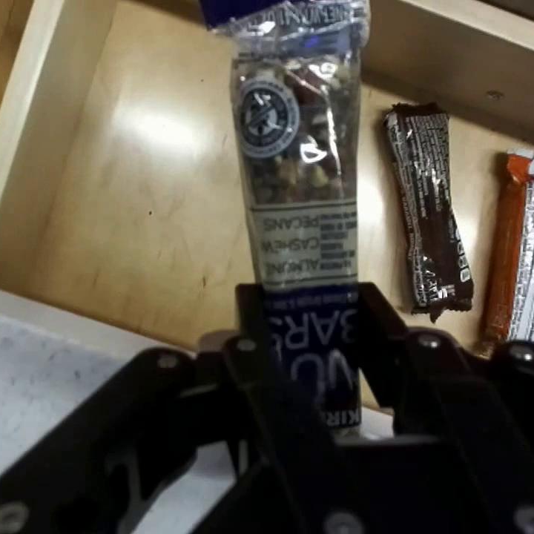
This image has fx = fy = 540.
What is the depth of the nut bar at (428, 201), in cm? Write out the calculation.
Physical size ~ 12.1 cm
Edges: (414, 105), (444, 310)
Size in pixels = sqrt((444 - 414)**2 + (310 - 105)**2) = 207 px
Depth = focal length * physical size / size in pixels = 540 * 12.1 / 207 = 31.6 cm
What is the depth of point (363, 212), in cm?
33.7
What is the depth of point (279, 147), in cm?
14.3
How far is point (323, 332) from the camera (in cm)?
15.1
